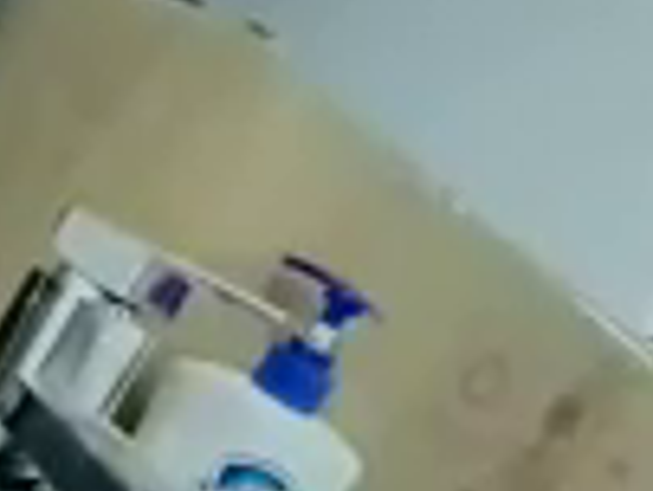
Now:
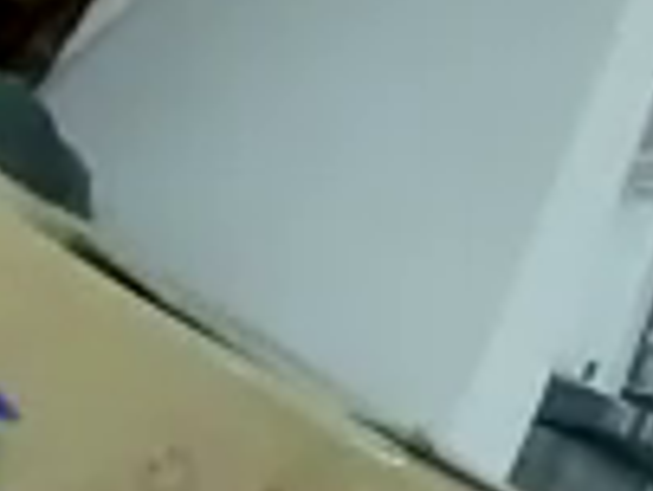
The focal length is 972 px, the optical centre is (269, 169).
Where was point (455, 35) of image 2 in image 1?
out of view
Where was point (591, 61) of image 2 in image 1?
out of view
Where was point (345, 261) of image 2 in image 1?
[514, 175]
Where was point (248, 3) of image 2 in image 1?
out of view
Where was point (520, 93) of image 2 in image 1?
out of view
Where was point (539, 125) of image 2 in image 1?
out of view
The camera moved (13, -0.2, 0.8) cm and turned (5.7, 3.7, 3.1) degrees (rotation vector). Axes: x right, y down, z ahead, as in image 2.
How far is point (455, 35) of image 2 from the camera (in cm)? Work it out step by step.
Same point in image 1: out of view, so can't triangulate
Estimated depth ≈ 122.9 cm
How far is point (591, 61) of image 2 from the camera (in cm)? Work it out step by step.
Same point in image 1: out of view, so can't triangulate
Estimated depth ≈ 100.9 cm
